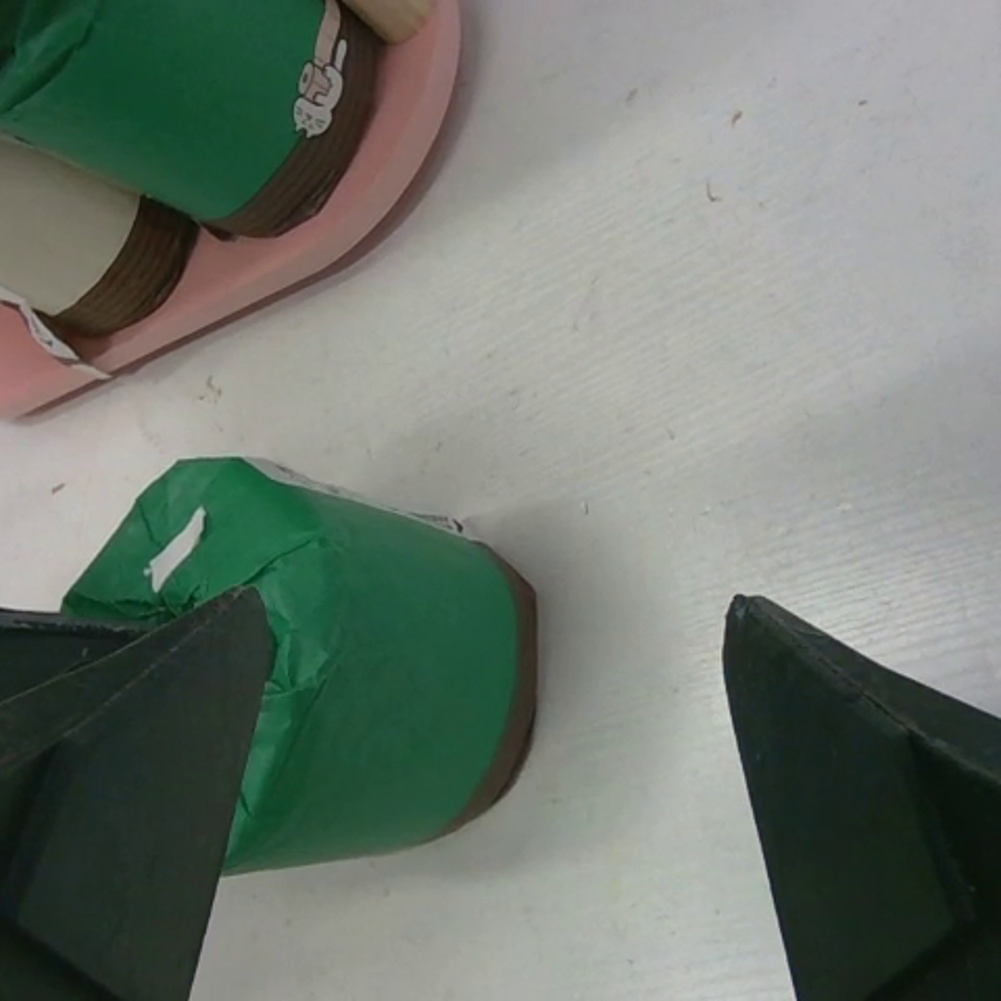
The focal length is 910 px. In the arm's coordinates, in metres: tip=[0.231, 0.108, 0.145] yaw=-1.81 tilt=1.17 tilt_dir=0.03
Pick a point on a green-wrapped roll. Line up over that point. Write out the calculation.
Green-wrapped roll: pixel (194, 94)
Spot straight below the gripper: (761, 649)
Error right in the image ≈ -0.163 m
Error up in the image ≈ 0.196 m
Image right, in the arm's axes = (cos(yaw), sin(yaw)) = (cos(-1.81), sin(-1.81)) = (-0.237, -0.972)
Image up, in the arm's axes = (-sin(yaw), cos(yaw)) = (0.972, -0.237)
Move = error right × image right + error up × image up = -0.163 × (-0.237, -0.972) + 0.196 × (0.972, -0.237) = (0.229, 0.112) m
Target = tip + move = (0.231, 0.108) + (0.229, 0.112) = (0.460, 0.220) m
Distance to move = √(0.229² + 0.112²) = 0.255 m
Already lined up (within 0.02 m)? 0.255 ≥ 0.02, so no
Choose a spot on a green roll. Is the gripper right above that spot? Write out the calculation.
Green roll: pixel (397, 707)
Spot straight below the gripper: (761, 649)
Error right in the image ≈ -0.076 m
Error up in the image ≈ -0.017 m
Image right, in the arm's axes = (cos(yaw), sin(yaw)) = (cos(-1.81), sin(-1.81)) = (-0.237, -0.972)
Image up, in the arm's axes = (-sin(yaw), cos(yaw)) = (0.972, -0.237)
Move = error right × image right + error up × image up = -0.076 × (-0.237, -0.972) + (-0.017) × (0.972, -0.237) = (0.001, 0.078) m
Target = tip + move = (0.231, 0.108) + (0.001, 0.078) = (0.232, 0.186) m
Distance to move = √(0.001² + 0.078²) = 0.078 m
Lined up (within 0.02 m)? 0.078 ≥ 0.02, so no
